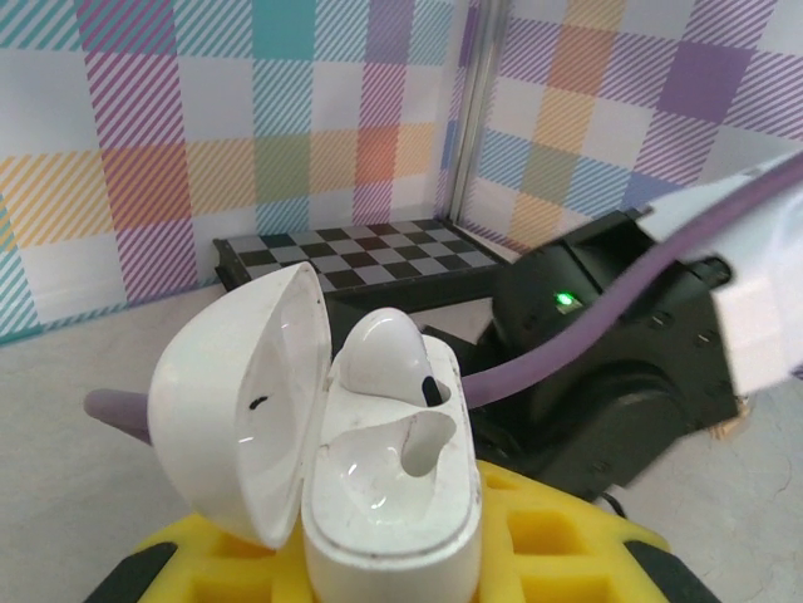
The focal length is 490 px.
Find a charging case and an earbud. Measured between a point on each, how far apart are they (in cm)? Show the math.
Charging case: pixel (264, 439), depth ≈ 5.6 cm
Earbud: pixel (383, 361), depth ≈ 7.0 cm
Gap across the image ≈ 1.5 cm
Depth gap = 7.0 − 5.6 = 1.4 cm
Straight-line distance = √(gap across the image² + depth gap²) = √(1.5² + 1.4²) = 2.1 cm
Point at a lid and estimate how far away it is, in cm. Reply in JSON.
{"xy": [235, 405], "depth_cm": 4.8}
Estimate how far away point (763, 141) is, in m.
0.620
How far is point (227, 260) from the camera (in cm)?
58.3
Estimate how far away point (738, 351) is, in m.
0.148
